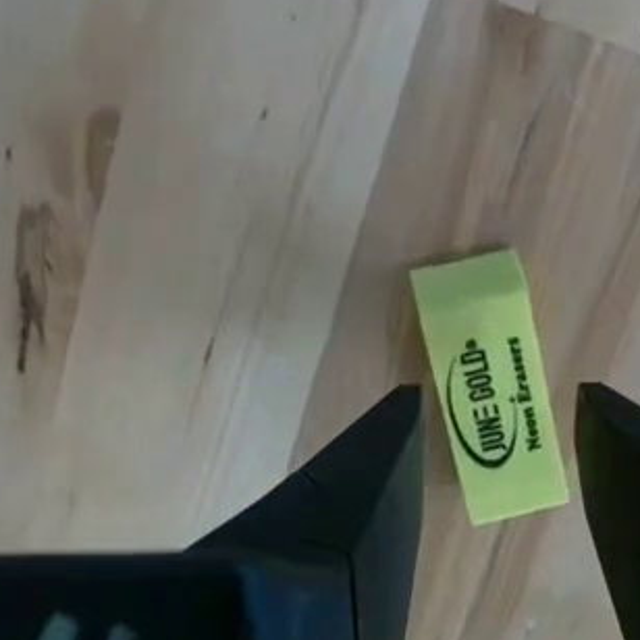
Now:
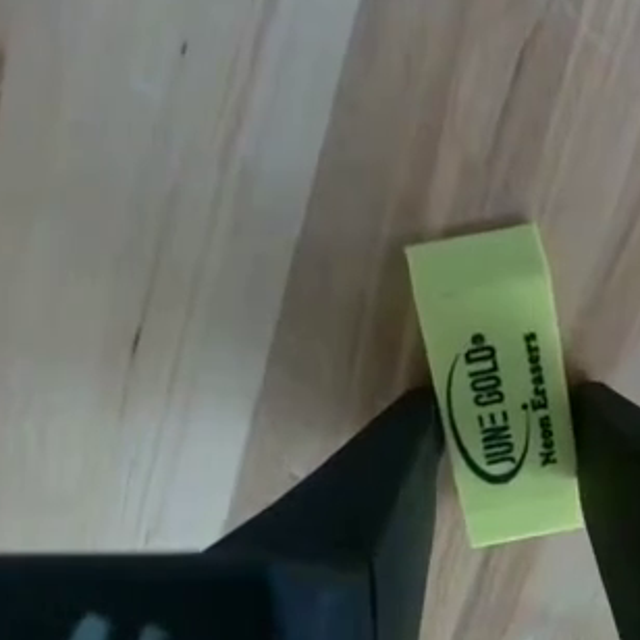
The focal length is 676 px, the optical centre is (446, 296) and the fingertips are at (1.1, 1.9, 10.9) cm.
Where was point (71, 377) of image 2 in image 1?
[151, 381]
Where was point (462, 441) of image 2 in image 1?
[460, 431]
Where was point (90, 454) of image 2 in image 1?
[164, 447]
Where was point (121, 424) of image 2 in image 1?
[191, 422]
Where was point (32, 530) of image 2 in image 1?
[108, 514]
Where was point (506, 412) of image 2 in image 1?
[496, 405]
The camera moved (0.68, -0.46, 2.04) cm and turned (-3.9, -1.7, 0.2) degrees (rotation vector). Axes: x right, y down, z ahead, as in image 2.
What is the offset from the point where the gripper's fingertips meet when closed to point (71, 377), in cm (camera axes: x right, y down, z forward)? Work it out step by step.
Same point in image 1: (151, 381)
Lens distortion: small
Without the rotation = (151, 381) rotated by (3.9, 1.7, -0.2) degrees = (177, 335)
Parallax in x = 177 - 71 = 106 px
Pixels from centre = 177 - 446 = -269 px
Depth = (focal length × move right - pixels from centre × move ahead) / parallax = (676 × 0.68 - (-269) × 2.04) / 106 = (459.68 - (-548.76)) / 106 = 1008.44 / 106 = 9.5 cm
Right of the camera = (x - centre x) × depth / focal length = (71 - 446) × 9.5 / 676 = -5.3 cm
Down from the camera = (y - centre y) × depth / focal length = (377 - 296) × 9.5 / 676 = 1.1 cm
Offset = (right, down, depth) - fingertips = (-5.3, 1.1, 9.5) - (1.1, 1.9, 10.9) = (-6.4, -0.8, -1.4) cm
Is that point where the fingertips would close? no
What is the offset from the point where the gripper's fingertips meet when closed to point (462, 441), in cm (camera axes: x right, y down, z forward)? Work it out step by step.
Same point in image 1: (460, 431)
Lens distortion: small
Without the rotation = (460, 431) rotated by (3.9, 1.7, -0.2) degrees = (480, 384)
Parallax in y = 384 - 441 = -57 px
Pixels from centre = 384 - 296 = 88 px
Depth = (focal length × move down - pixels from centre × move ahead) / parallax = (676 × (-0.46) - 88 × 2.04) / (-57) = (-310.96 - 179.52) / (-57) = -490.48 / (-57) = 8.6 cm
Right of the camera = (x - centre x) × depth / focal length = (462 - 446) × 8.6 / 676 = 0.2 cm
Down from the camera = (y - centre y) × depth / focal length = (441 - 296) × 8.6 / 676 = 1.8 cm
Offset = (right, down, depth) - fingertips = (0.2, 1.8, 8.6) - (1.1, 1.9, 10.9) = (-0.9, -0.1, -2.3) cm
Is that point where the fingertips would close? yes
